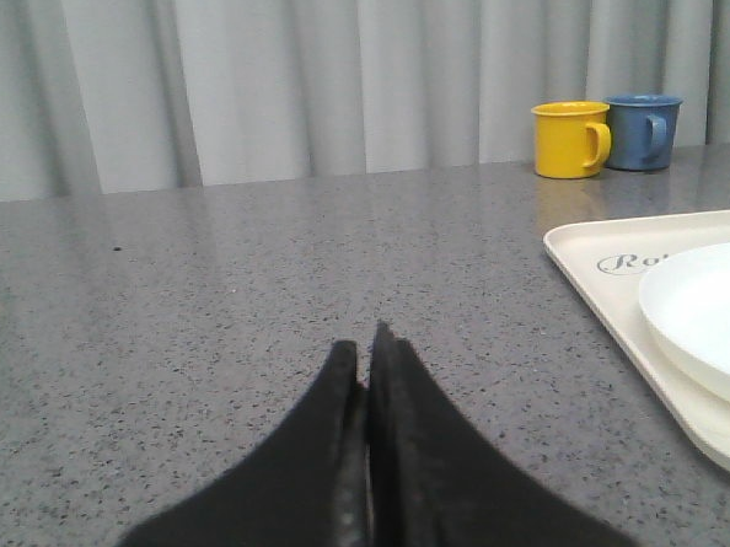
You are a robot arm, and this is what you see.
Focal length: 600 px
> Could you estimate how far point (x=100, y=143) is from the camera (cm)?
Around 70.0 centimeters.
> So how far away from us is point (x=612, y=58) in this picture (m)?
About 0.659 meters from the camera.
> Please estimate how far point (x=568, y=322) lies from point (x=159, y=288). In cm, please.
About 28.2 centimeters, straight-line.
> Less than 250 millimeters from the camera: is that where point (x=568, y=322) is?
nope
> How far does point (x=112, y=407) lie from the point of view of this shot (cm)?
It's 30.1 centimeters away.
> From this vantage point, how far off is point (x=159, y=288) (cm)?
44.0 centimeters.
